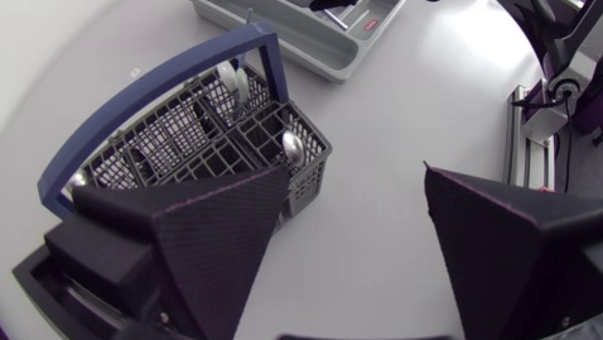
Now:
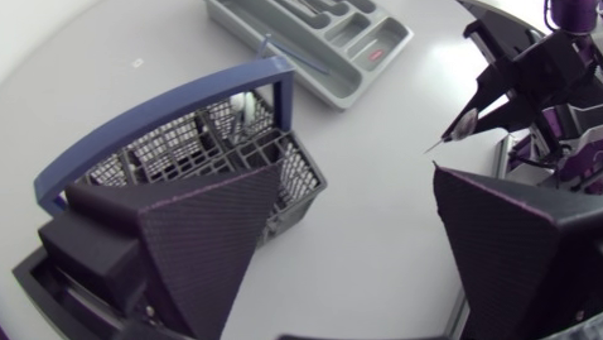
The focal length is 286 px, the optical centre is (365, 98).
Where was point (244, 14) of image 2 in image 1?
[233, 7]
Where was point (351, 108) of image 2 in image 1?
[350, 78]
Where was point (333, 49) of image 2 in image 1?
[325, 25]
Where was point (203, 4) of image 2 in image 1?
[191, 4]
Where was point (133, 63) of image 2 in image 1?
[131, 73]
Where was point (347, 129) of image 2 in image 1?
[349, 100]
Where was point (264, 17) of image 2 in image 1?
[253, 5]
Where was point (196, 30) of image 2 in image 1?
[188, 30]
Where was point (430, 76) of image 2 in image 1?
[429, 38]
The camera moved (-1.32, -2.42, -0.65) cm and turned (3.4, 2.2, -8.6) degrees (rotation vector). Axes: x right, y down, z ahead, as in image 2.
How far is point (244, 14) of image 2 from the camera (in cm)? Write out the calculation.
Same point in image 1: (233, 7)
Lens distortion: too large to triangulate
Estimated depth ≈ 51.2 cm
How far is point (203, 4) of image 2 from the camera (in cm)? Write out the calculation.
Same point in image 1: (191, 4)
Lens distortion: too large to triangulate
Estimated depth ≈ 49.8 cm
